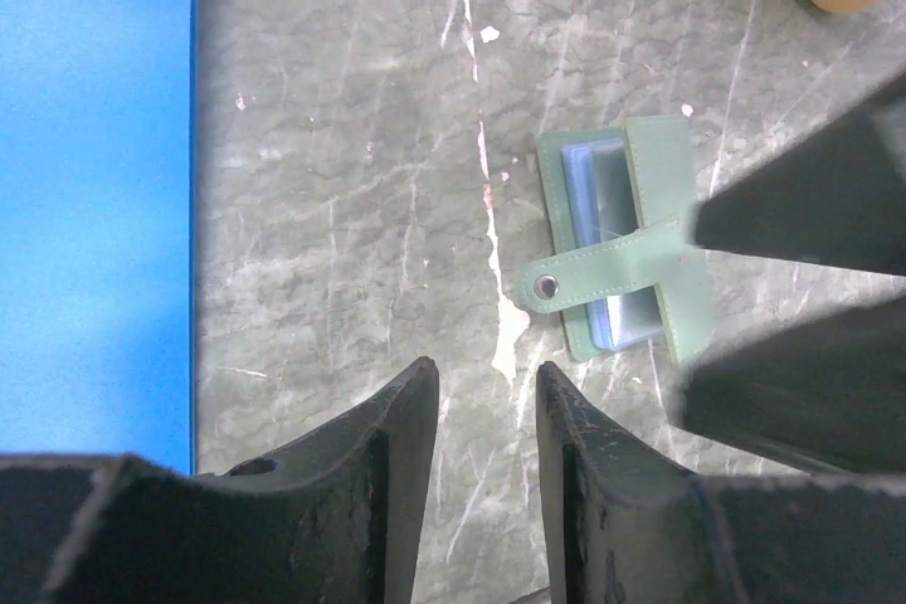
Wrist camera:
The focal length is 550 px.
Hey, is the hand aimed at the sage-green card holder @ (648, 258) to within about 3 cm?
Options: Yes | No
Answer: No
Report the distance the metal snap lies ahead of the fingertips along the gripper's heading.
Options: 4.4 cm | 6.7 cm
Answer: 6.7 cm
Which way must you shift to be aligned with the metal snap: left or right?
Options: right | left
Answer: right
how far in front of the tool tip is the sage-green card holder, along the approach
Options: 6.9 cm | 3.1 cm | 10.3 cm | 4.7 cm
Answer: 6.9 cm
